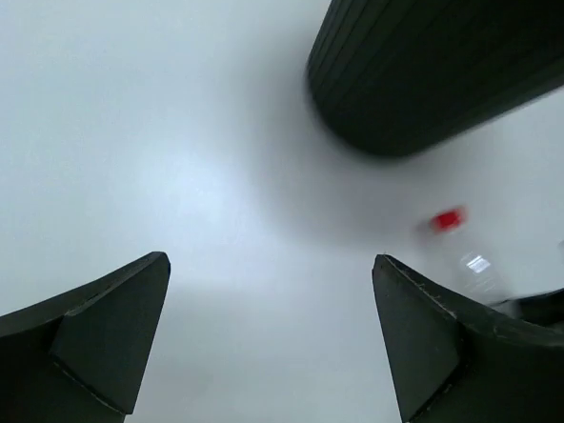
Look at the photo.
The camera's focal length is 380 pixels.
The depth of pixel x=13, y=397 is 66 millimetres.
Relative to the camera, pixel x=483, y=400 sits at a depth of 68 millimetres.
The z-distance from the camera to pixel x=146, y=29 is 397 millimetres.
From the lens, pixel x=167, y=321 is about 339 millimetres away.
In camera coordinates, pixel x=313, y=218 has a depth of 397 millimetres.
